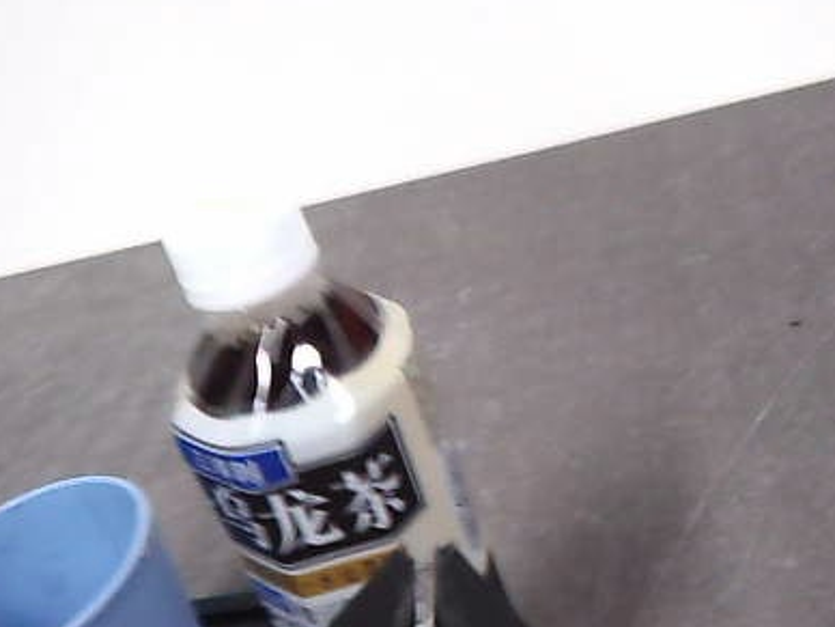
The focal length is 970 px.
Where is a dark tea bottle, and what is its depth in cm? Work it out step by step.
Location: (306, 460)
Edge pixels: (194, 471), (419, 405)
Size in pixels = √((419 - 194)² + (471 - 405)²) = 234 px
Physical size ≈ 5.5 cm
Depth = focal length × physical size / size in pixels = 970 × 5.5 / 234 = 22.8 cm
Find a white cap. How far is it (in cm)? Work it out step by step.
Location: (239, 251)
Edge pixels: (176, 277), (308, 224)
Size in pixels = √((308 - 176)² + (277 - 224)²) = 142 px
Physical size ≈ 3.1 cm
Depth = focal length × physical size / size in pixels = 970 × 3.1 / 142 = 21.2 cm
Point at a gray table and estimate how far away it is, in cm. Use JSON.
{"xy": [790, 395], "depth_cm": 41.2}
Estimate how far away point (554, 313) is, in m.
0.519
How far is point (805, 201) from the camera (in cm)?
53.8
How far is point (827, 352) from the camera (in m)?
0.428
